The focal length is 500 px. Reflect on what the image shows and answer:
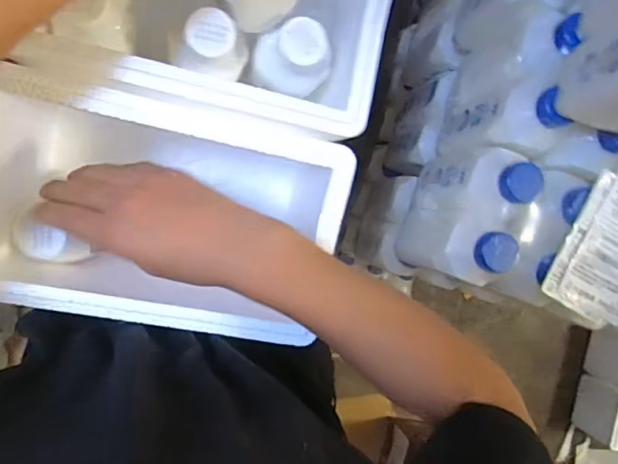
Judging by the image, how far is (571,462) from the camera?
1.598 metres

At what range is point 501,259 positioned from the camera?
48.4 cm

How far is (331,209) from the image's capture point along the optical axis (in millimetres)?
412

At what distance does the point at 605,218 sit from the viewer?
0.492 m

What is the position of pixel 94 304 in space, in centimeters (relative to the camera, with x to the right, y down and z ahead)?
(-16.7, 5.7, 38.6)

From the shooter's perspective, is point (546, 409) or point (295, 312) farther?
point (546, 409)

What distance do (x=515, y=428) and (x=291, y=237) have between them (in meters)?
0.195

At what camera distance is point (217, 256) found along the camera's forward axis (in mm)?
341

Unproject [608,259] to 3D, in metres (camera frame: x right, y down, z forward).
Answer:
(0.287, 0.026, 0.492)

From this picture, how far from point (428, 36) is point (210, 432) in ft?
2.218

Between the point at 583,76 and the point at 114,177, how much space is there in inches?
15.29

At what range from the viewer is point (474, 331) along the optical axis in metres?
1.569

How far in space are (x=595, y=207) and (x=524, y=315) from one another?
108.3 cm

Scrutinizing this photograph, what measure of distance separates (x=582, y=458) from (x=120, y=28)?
177.6 centimetres

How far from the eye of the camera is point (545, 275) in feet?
1.622

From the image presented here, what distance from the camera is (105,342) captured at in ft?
1.229

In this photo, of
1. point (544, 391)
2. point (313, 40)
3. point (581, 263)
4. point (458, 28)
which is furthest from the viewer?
point (544, 391)

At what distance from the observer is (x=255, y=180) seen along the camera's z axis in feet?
1.751

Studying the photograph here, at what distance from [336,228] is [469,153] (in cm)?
20.9

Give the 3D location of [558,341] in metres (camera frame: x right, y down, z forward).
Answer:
(0.735, 0.322, 1.508)

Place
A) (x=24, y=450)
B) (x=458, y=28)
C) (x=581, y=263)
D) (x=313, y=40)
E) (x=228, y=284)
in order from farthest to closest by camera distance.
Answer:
(x=458, y=28), (x=581, y=263), (x=313, y=40), (x=228, y=284), (x=24, y=450)

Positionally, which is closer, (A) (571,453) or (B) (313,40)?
(B) (313,40)

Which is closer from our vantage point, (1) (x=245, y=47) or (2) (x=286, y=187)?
(1) (x=245, y=47)
